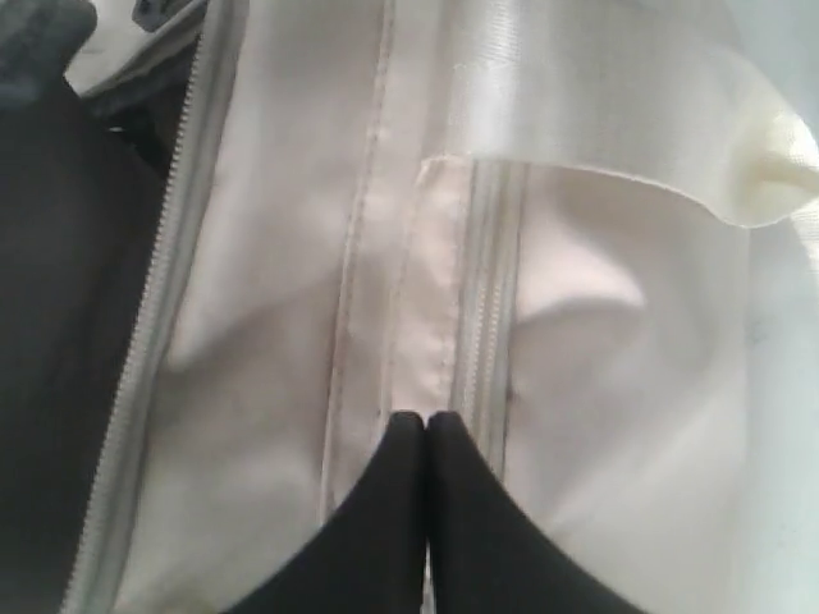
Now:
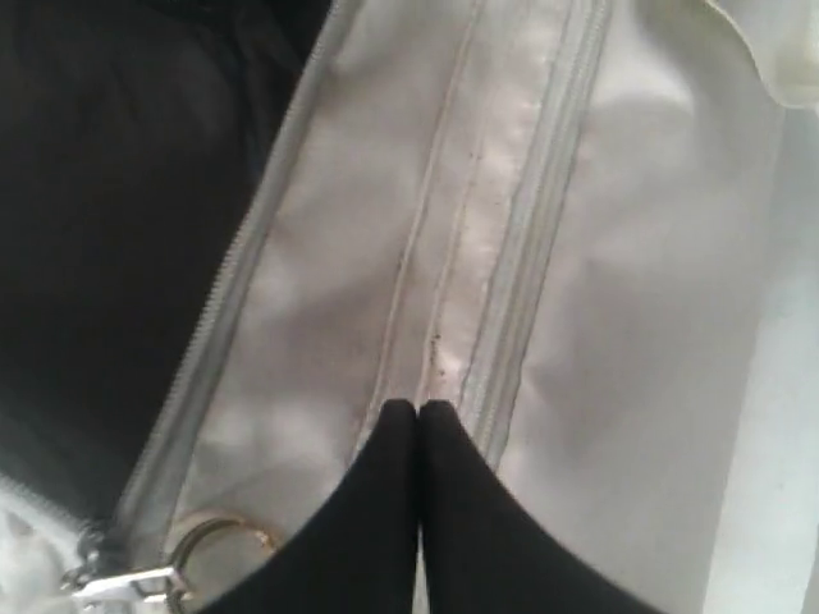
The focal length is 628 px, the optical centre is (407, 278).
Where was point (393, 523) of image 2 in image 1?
on the gripper
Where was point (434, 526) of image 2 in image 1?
on the gripper
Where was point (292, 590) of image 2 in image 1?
on the gripper
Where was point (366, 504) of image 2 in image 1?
on the gripper
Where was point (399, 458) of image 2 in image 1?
on the gripper
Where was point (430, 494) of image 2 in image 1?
on the gripper
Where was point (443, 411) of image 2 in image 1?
on the gripper
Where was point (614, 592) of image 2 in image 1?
on the gripper
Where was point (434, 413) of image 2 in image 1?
on the gripper
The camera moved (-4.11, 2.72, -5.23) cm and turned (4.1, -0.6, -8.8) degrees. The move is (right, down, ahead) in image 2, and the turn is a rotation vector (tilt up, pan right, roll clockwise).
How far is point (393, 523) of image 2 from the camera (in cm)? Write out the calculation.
Match in image 1: it moves with the camera, so can't triangulate
Estimated depth ~ 7.7 cm
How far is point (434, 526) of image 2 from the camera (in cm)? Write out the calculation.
Match in image 1: it moves with the camera, so can't triangulate
Estimated depth ~ 8.0 cm
